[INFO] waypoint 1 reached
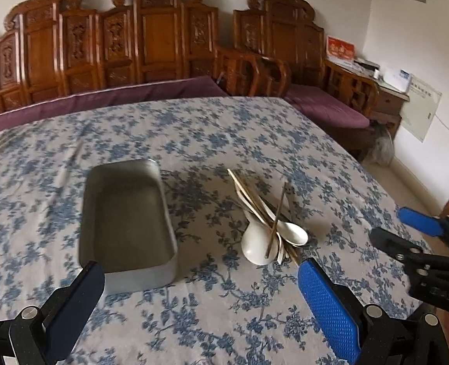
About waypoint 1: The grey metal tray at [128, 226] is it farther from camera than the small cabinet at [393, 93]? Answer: Nope
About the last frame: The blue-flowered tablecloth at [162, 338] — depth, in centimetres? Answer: Looks like 22.2 cm.
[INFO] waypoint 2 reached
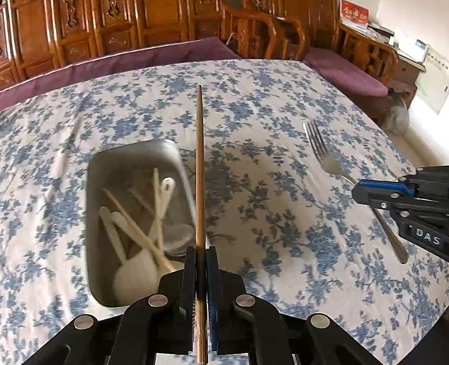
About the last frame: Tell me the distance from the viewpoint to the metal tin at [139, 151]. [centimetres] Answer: Around 31.2 cm.
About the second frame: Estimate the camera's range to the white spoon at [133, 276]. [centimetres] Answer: Approximately 22.0 cm.
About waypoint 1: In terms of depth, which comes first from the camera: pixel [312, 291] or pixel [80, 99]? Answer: Closer: pixel [312, 291]
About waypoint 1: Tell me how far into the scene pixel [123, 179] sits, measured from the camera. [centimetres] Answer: Looks like 39.1 cm.
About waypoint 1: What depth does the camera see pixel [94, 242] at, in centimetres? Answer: About 30.4 cm from the camera.
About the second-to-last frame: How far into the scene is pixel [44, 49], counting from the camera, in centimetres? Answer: Depth: 91.2 cm.
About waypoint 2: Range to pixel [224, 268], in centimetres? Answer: Somewhere near 26.0 cm.
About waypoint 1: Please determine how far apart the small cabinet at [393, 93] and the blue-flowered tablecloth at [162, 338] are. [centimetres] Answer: roughly 183.6 cm
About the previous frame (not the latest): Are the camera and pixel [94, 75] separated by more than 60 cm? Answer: Yep
